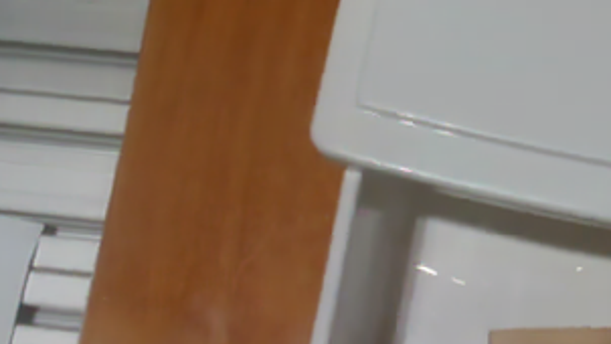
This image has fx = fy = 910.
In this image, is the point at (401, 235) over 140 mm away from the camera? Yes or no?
yes
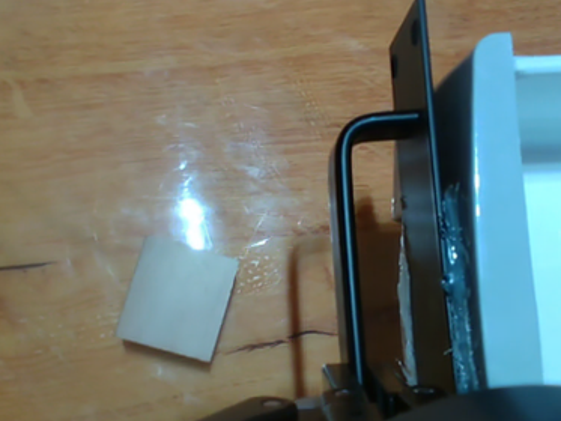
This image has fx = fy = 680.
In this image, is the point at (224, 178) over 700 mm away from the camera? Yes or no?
no
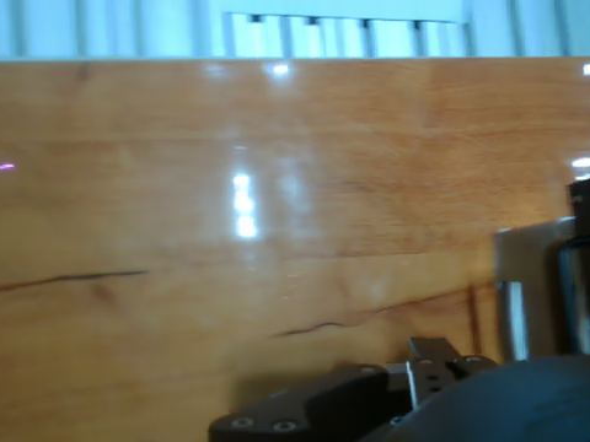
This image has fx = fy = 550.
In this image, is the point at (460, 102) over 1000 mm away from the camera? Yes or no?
no
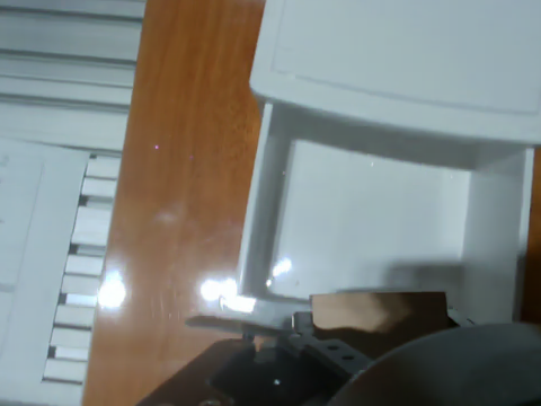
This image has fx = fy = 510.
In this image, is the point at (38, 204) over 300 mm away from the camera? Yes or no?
yes
